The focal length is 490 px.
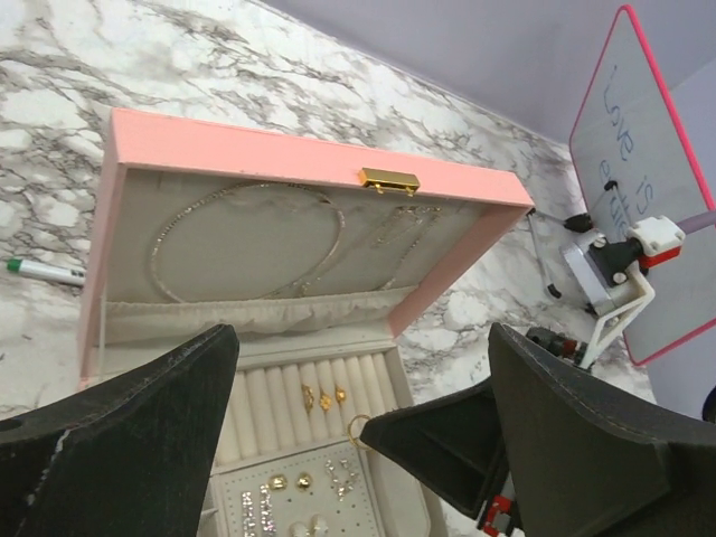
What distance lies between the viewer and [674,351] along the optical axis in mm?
750

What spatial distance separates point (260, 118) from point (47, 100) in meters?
0.194

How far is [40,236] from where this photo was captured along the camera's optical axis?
372mm

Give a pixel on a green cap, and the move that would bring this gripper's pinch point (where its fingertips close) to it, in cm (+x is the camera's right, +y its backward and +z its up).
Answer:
(15, 265), offset (-23.9, -19.8, 2.2)

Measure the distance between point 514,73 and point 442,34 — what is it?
0.149 meters

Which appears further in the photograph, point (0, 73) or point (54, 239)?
point (0, 73)

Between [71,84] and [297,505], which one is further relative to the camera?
[71,84]

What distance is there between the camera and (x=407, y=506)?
34.3 cm

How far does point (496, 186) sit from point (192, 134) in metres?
0.170

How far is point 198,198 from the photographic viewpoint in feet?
0.712

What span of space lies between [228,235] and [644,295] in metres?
0.204

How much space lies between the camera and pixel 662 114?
53.8cm

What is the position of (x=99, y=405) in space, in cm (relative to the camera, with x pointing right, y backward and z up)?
(-4.5, -8.7, -2.4)

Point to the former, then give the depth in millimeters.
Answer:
(358, 386), 382 millimeters

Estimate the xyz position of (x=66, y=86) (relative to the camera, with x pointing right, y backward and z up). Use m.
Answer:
(-0.251, -0.432, 0.157)

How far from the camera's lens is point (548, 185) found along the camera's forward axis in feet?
2.689

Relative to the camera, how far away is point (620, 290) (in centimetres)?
22.8

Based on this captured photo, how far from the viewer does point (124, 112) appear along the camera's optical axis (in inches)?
6.92

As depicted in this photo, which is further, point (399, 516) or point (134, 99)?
point (134, 99)
